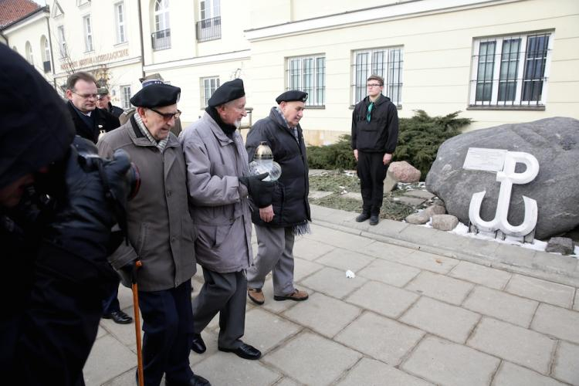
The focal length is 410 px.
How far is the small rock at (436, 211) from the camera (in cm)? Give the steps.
Opposite edges: (425, 212), (445, 208)
Real size ~ 30.1 cm
Size in pixels = sqrt((445 - 425)**2 + (212 - 208)**2) = 20 px
Depth = focal length * real size / size in pixels = 410 * 30.1 / 20 = 617.0 cm
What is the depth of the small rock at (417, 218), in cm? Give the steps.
Opposite edges: (406, 222), (429, 215)
Real size ~ 36.5 cm
Size in pixels = sqrt((429 - 406)**2 + (222 - 215)**2) = 24 px
Depth = focal length * real size / size in pixels = 410 * 36.5 / 24 = 623.5 cm
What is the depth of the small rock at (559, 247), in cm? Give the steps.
Opposite edges: (546, 242), (574, 247)
Real size ~ 33.2 cm
Size in pixels = sqrt((574 - 546)**2 + (247 - 242)**2) = 28 px
Depth = focal length * real size / size in pixels = 410 * 33.2 / 28 = 486.1 cm
